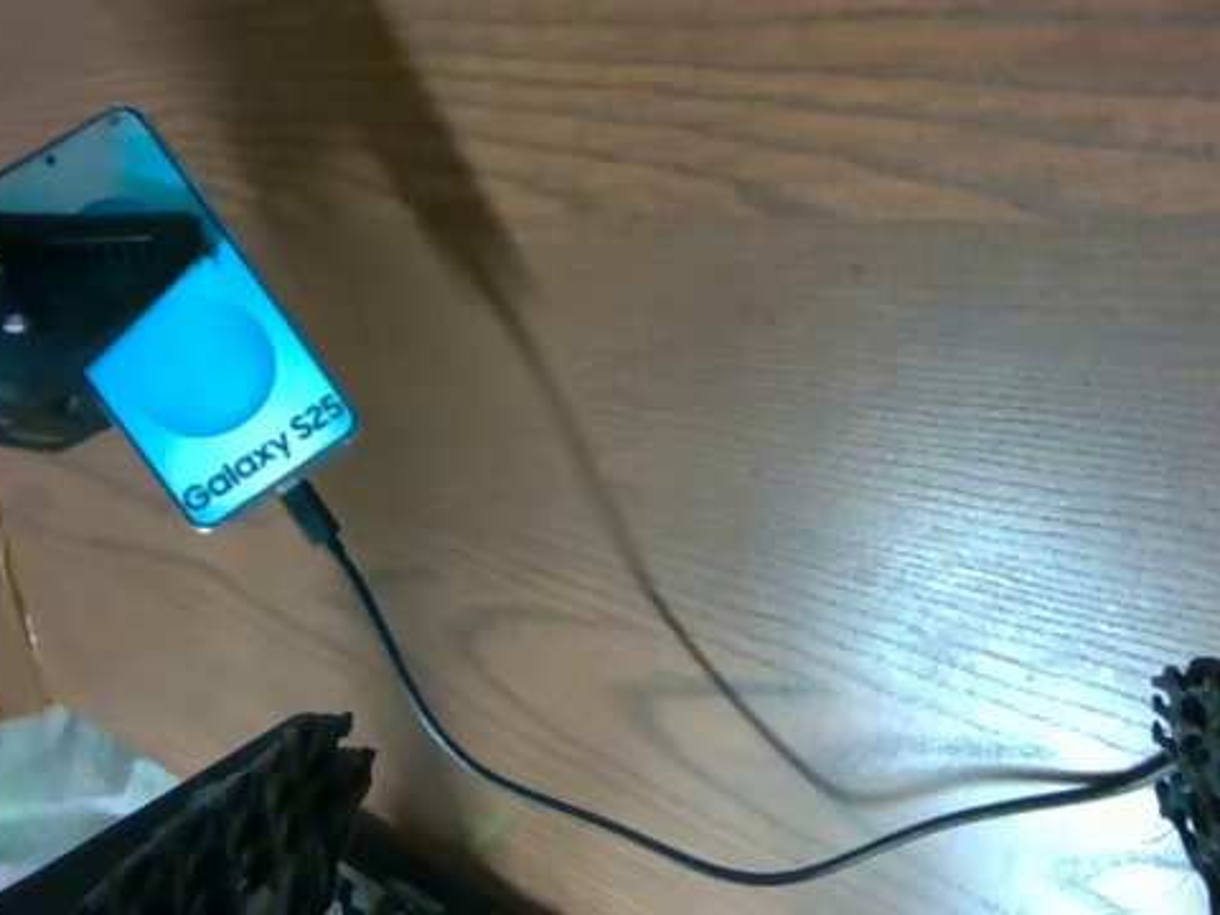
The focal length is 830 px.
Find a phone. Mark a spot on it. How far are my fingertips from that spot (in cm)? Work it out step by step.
Where the fingertips would meet: at (724, 756), depth ≈ 9.5 cm
Phone: at (217, 392), depth ≈ 29.0 cm
Forward = object depth - fingertip depth = 29.0 - 9.5 = 19.5 cm
Right of the fingertips ≈ -18.0 cm
Down from the fingertips ≈ -5.6 cm
Distance = √(forward² + right² + down²) = √(19.5² + (-18.0)² + (-5.6)²) = 27.1 cm
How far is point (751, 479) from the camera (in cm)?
32.0
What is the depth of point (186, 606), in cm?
58.8
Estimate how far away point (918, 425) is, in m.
0.281
